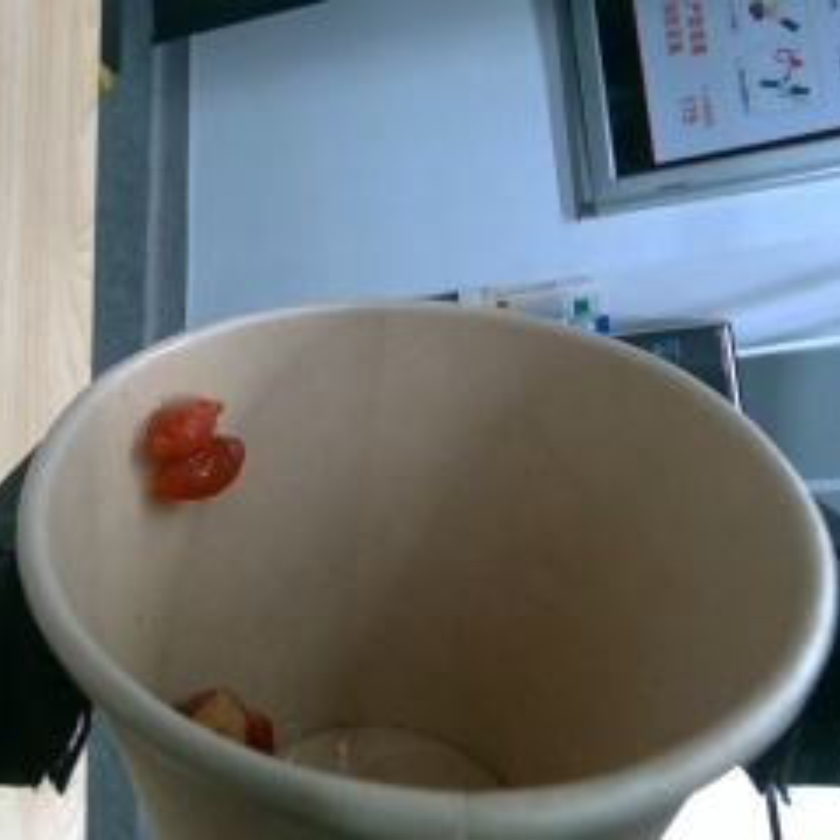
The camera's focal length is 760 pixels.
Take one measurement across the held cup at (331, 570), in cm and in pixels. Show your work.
True size ≈ 7.1 cm
Endpoints: (19, 570), (834, 570)
Apparent size = 834 − 19 = 815 px
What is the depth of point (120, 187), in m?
1.588
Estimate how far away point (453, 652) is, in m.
0.136
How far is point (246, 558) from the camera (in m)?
0.119
